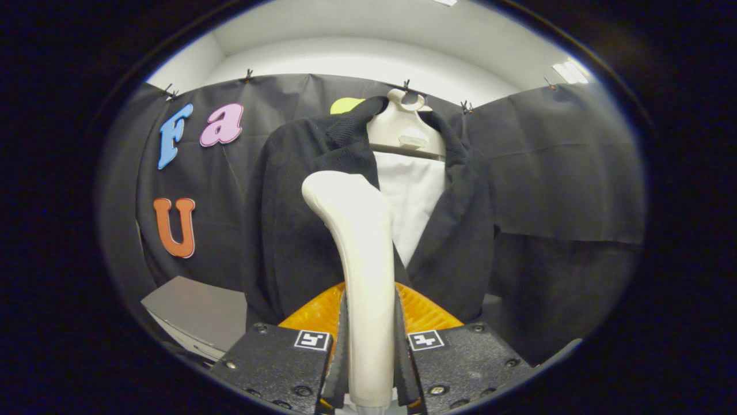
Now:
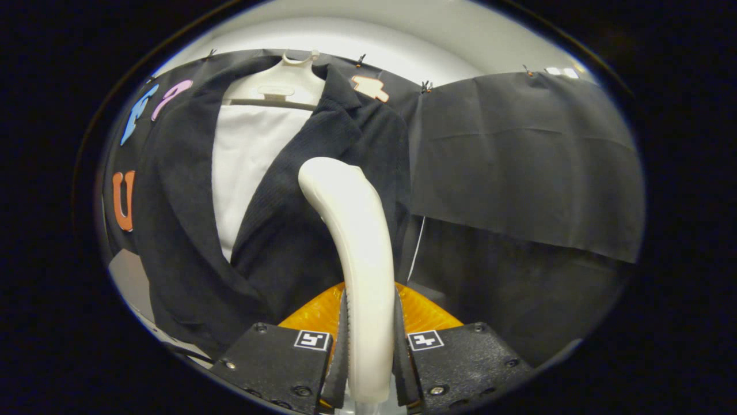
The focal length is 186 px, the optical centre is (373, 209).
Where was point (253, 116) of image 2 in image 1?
[406, 166]
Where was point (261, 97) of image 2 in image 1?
[397, 145]
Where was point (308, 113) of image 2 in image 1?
[442, 164]
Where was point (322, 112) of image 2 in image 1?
[455, 165]
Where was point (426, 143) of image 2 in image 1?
[478, 163]
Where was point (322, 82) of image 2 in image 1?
[434, 130]
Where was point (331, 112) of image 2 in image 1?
[463, 165]
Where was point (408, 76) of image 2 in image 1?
[449, 98]
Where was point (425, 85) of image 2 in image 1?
[464, 105]
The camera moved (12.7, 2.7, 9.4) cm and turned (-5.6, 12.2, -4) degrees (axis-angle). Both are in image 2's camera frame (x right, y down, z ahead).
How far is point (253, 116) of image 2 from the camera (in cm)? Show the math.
Same point in image 1: (406, 166)
Lens distortion: too large to triangulate
Depth ≈ 14.4 cm
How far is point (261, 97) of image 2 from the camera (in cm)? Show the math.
Same point in image 1: (397, 145)
Lens distortion: too large to triangulate
Depth ≈ 15.1 cm
